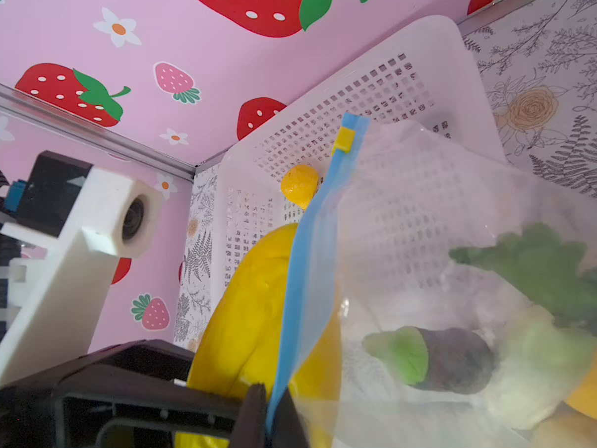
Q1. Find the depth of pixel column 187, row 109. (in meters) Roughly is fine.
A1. ~0.61 meters

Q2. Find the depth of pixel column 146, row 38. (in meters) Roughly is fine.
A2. ~0.47 meters

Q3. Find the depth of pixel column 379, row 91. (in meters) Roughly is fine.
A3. ~0.38 meters

